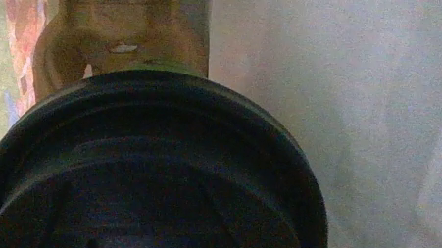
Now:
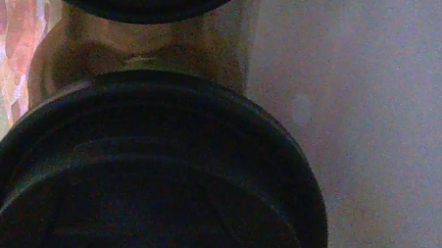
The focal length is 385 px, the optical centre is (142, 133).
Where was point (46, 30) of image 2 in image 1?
[45, 24]
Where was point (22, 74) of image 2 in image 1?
[27, 56]
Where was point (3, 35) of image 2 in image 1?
[13, 23]
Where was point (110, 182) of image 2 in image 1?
moved
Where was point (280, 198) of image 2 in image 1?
on the gripper
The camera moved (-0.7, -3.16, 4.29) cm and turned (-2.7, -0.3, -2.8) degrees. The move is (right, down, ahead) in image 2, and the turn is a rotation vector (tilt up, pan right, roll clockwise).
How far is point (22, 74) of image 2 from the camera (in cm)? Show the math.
In image 1: (27, 56)
Lens distortion: small
With the camera's turn undone = (27, 56) rotated by (2.7, 0.3, 2.8) degrees = (32, 32)
Parallax in y = 32 − 74 = -42 px
Pixels from centre = 32 − 133 = -101 px
Depth = (focal length × move down − pixels from centre × move ahead) ÷ parallax = (385 × (-3.16) − (-101) × 4.29) ÷ (-42) = (-1216.6 − (-433.29)) ÷ (-42) = -783.31 ÷ (-42) = 18.7 cm
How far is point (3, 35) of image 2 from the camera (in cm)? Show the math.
In image 1: (13, 23)
Lens distortion: small
With the camera's turn undone = (13, 23) rotated by (2.7, 0.3, 2.8) degrees = (19, -3)
Parallax in y = -3 − 35 = -38 px
Pixels from centre = -3 − 133 = -136 px
Depth = (focal length × move down − pixels from centre × move ahead) ÷ parallax = (385 × (-3.16) − (-136) × 4.29) ÷ (-38) = (-1216.6 − (-583.44)) ÷ (-38) = -633.16 ÷ (-38) = 16.7 cm
